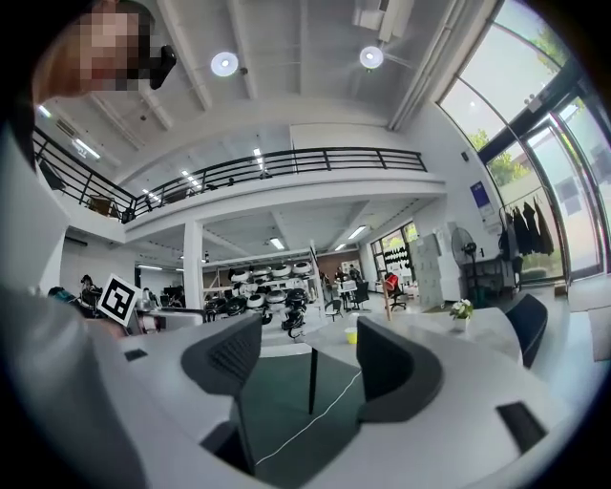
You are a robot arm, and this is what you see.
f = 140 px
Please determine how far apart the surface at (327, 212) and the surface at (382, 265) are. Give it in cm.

My estimate is 338.5 centimeters.

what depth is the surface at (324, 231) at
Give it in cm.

It's about 480.1 centimeters away.

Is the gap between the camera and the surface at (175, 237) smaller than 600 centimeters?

Yes

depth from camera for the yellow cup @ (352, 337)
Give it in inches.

About 28.0 inches.

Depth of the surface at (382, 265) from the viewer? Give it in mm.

Its depth is about 5225 millimeters.

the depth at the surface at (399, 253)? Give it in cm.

Close to 480.5 centimeters.

